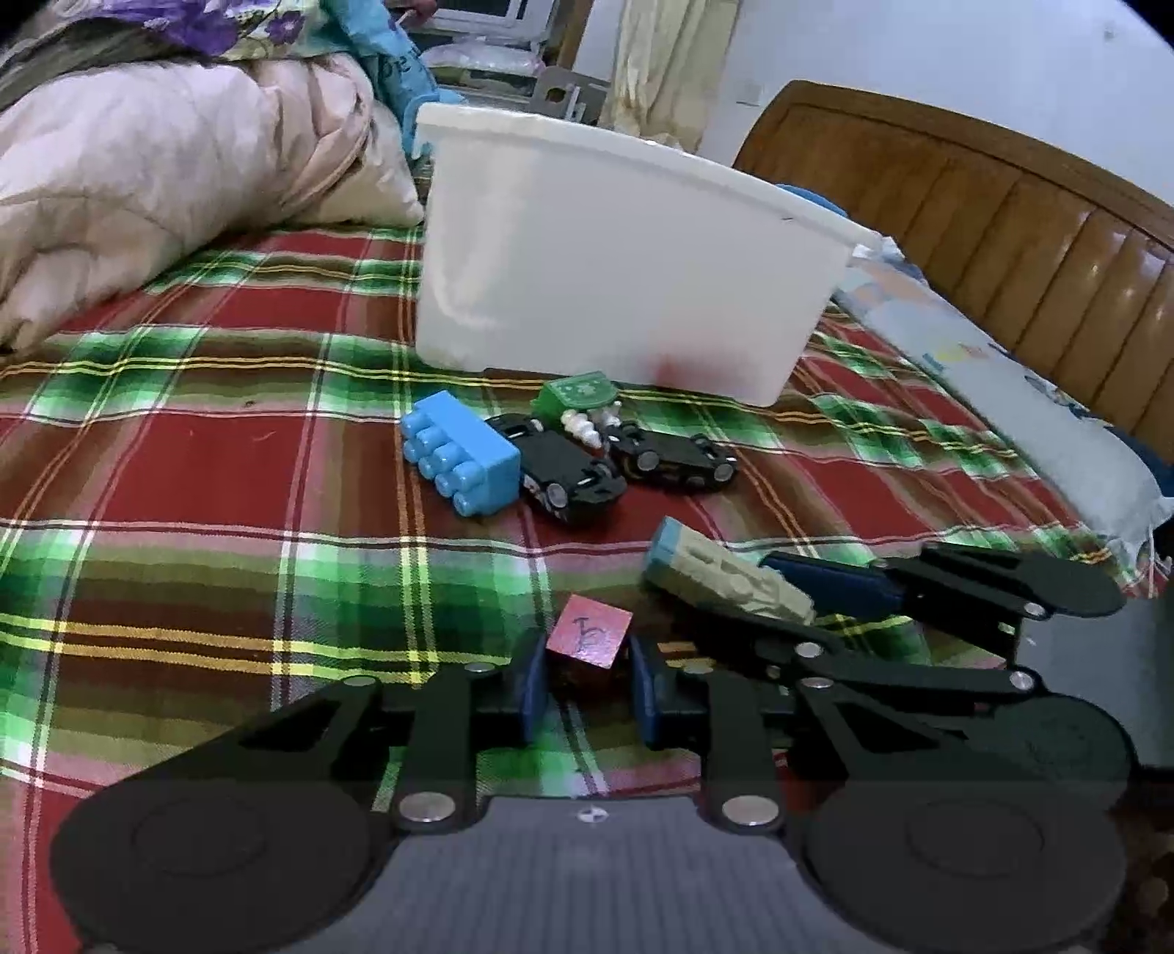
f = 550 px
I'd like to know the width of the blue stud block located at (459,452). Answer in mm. 29
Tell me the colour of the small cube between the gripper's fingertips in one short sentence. The small cube is pinkish red.
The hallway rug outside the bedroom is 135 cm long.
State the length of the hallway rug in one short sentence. The hallway rug is 135 cm long.
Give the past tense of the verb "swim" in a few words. It is "swam".
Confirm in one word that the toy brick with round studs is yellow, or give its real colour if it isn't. Blue
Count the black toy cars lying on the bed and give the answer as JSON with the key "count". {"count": 2}
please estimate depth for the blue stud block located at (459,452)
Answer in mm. 184
